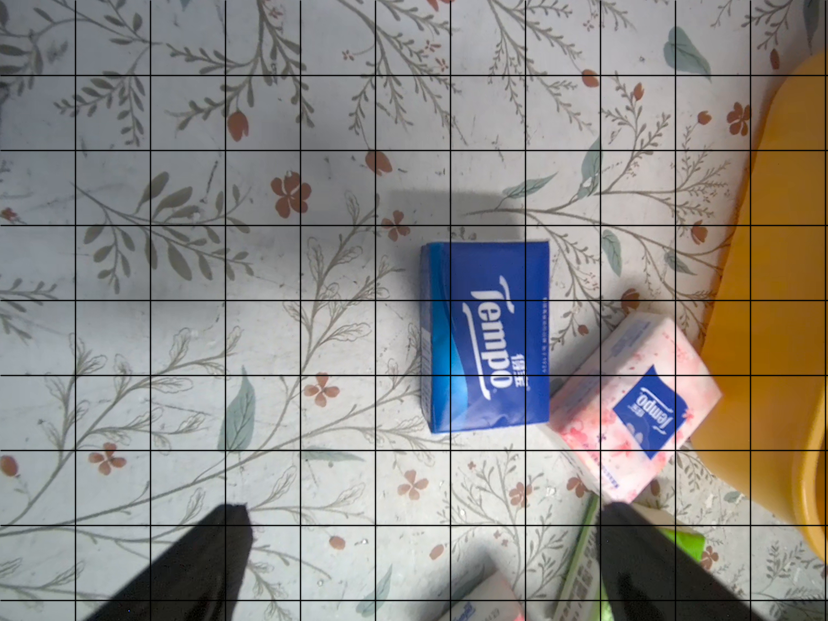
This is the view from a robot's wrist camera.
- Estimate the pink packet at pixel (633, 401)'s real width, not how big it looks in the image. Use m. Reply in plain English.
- The pink packet at pixel (633, 401): about 0.073 metres.
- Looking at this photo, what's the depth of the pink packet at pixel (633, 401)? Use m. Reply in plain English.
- Estimated at 0.166 metres.
